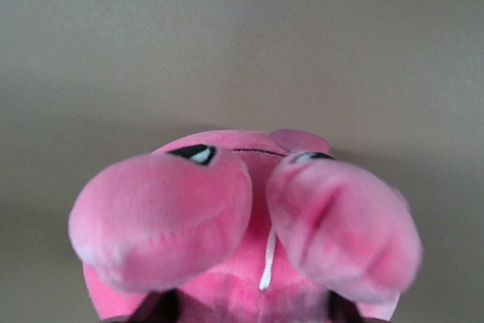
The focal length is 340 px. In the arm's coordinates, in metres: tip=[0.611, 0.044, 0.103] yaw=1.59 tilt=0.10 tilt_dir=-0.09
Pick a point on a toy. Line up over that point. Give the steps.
Toy: pixel (233, 245)
Where the gripper would land: (256, 294)
Error right in the image ≈ -0.002 m
Error up in the image ≈ 0.051 m
Image right, in the arm's axes = (cos(yaw), sin(yaw)) = (cos(1.59), sin(1.59)) = (-0.019, 1.000)
Image up, in the arm's axes = (-sin(yaw), cos(yaw)) = (-1.000, -0.019)
Move = error right × image right + error up × image up = -0.002 × (-0.019, 1.000) + 0.051 × (-1.000, -0.019) = (-0.051, -0.003) m
New position = tip + move = (0.611, 0.044) + (-0.051, -0.003) = (0.560, 0.041) m
Distance to move = √((-0.051)² + (-0.003)²) = 0.051 m
Lined up already (within 0.02 m)? 0.051 ≥ 0.02, so no
